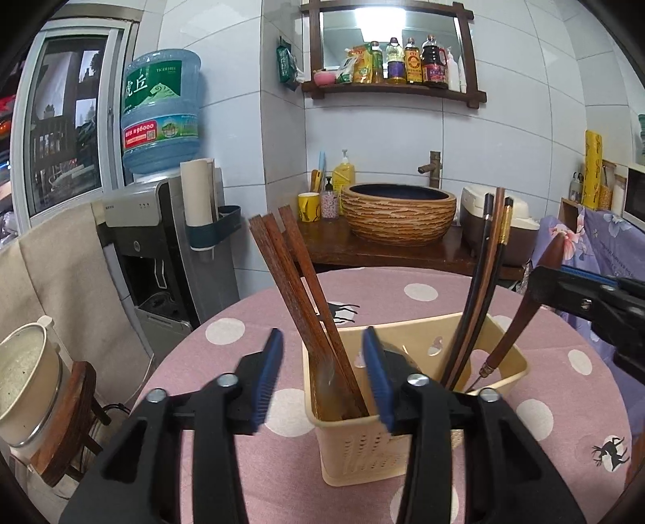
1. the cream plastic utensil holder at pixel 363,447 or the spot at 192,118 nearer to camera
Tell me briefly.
The cream plastic utensil holder at pixel 363,447.
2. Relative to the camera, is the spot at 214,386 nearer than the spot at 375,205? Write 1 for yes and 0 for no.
1
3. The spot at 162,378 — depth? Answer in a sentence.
It's roughly 28.0 centimeters from the lens.
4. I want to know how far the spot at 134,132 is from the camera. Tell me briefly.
Close to 44.1 centimeters.
